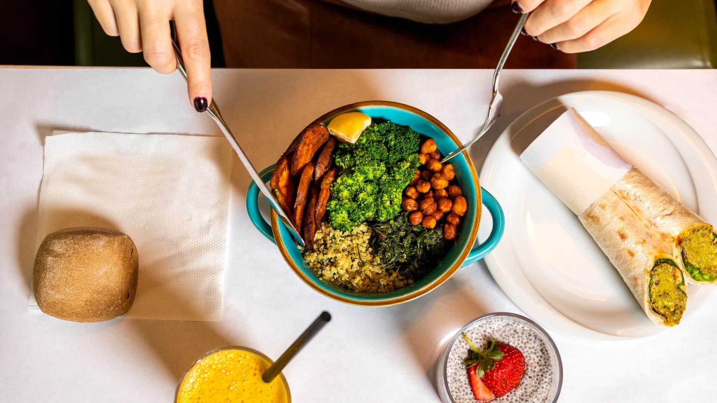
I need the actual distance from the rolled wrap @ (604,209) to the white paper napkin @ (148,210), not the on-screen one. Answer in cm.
It comes to 38.4 cm.

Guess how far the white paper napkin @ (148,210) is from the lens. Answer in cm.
The camera is 51.9 cm from the white paper napkin @ (148,210).

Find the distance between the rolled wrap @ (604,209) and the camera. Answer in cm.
About 49.6 cm from the camera.

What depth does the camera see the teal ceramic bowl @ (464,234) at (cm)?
It's roughly 43.8 cm from the lens.

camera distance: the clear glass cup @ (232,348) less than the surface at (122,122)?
Yes

